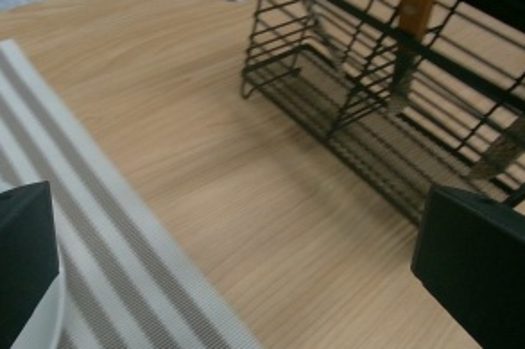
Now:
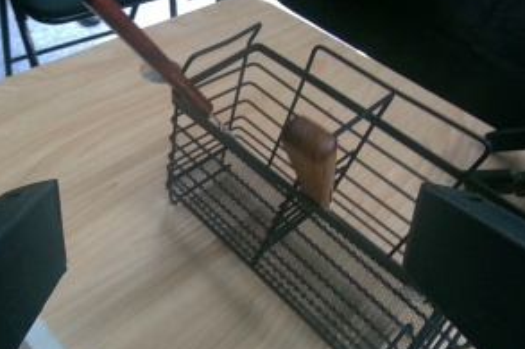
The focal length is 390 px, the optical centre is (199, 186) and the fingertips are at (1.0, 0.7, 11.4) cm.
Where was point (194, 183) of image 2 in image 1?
[272, 76]
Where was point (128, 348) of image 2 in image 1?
[202, 206]
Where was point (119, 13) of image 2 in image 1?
out of view
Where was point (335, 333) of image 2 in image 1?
[410, 208]
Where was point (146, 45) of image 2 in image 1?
out of view
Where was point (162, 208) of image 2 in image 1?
[233, 101]
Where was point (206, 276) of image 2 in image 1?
[276, 159]
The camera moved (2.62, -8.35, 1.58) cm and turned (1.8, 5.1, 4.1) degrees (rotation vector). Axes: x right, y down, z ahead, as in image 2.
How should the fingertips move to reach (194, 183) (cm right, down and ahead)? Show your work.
Match in image 1: (272, 76)
Lens distortion: small
Corrected for the turn = (272, 76) rotated by (-1.8, -5.1, -4.1) degrees = (229, 87)
Disparity in y = 87 − 183 = -96 px
Pixels from centre = 87 − 186 = -99 px
Depth = (focal length × move down − pixels from centre × move ahead) / disparity = (390 × (-8.35) − (-99) × 1.58) / (-96) = (-3256.5 − (-156.42)) / (-96) = -3100.08 / (-96) = 32.3 cm
Right of the camera = (x − centre x) × depth / focal length = (194 − 199) × 32.3 / 390 = -0.4 cm
Down from the camera = (y − centre y) × depth / focal length = (183 − 186) × 32.3 / 390 = -0.2 cm
From the fingertips = (right, down, depth) − fingertips = (-0.4, -0.2, 32.3) − (1.0, 0.7, 11.4) = (-1.4, -0.9, 20.9) cm
If I closed now, would that point be between the fingertips? no
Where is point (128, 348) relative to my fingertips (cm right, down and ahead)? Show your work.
Match in image 1: (202, 206)
Lens distortion: small
Corrected for the turn = (202, 206) rotated by (-1.8, -5.1, -4.1) degrees = (169, 219)
Disparity in y = 219 − 348 = -129 px
Pixels from centre = 219 − 186 = 33 px
Depth = (focal length × move down − pixels from centre × move ahead) / disparity = (390 × (-8.35) − 33 × 1.58) / (-129) = (-3256.5 − 52.14) / (-129) = -3308.64 / (-129) = 25.6 cm
Right of the camera = (x − centre x) × depth / focal length = (128 − 199) × 25.6 / 390 = -4.7 cm
Down from the camera = (y − centre y) × depth / focal length = (348 − 186) × 25.6 / 390 = 10.6 cm
From the fingertips = (right, down, depth) − fingertips = (-4.7, 10.6, 25.6) − (1.0, 0.7, 11.4) = (-5.7, 9.9, 14.2) cm
If I closed now, would that point be between the fingertips? no
